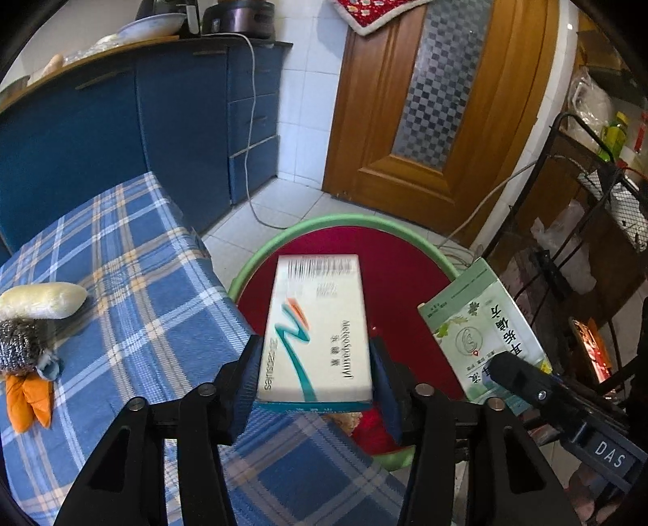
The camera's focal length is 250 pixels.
<question>how far away is the spot at pixel x=174, y=334 from the spot at pixel x=299, y=250
[inches] Write numbers in words.</question>
<answer>six inches</answer>
<question>If you measured from the camera, would the spot at pixel x=174, y=334 or the spot at pixel x=136, y=193 be closer?</question>
<answer>the spot at pixel x=174, y=334</answer>
<question>Need depth of the spot at pixel x=303, y=95 from the camera. [inches] Write numbers in words.</question>
<answer>thirty-eight inches</answer>
<question>Which is the more distant of the spot at pixel x=253, y=166 and the spot at pixel x=412, y=441?</question>
<answer>the spot at pixel x=253, y=166</answer>
